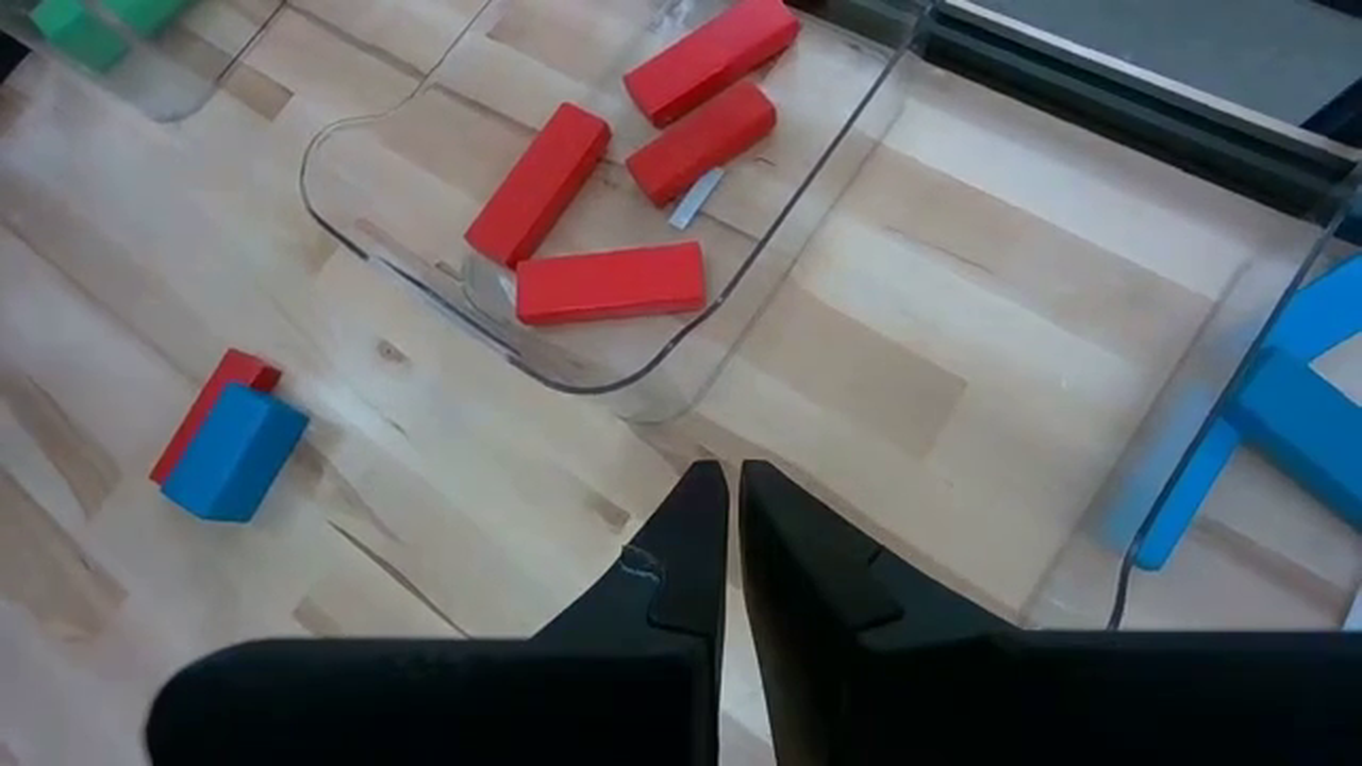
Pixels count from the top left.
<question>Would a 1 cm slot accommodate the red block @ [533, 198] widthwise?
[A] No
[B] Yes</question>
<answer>[A]</answer>
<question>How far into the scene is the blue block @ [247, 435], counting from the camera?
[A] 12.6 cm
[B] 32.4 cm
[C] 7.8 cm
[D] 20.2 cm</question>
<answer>[B]</answer>
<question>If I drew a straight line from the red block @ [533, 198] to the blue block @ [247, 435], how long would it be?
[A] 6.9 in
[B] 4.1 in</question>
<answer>[A]</answer>
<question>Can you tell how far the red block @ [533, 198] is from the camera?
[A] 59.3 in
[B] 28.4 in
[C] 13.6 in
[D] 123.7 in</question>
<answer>[C]</answer>
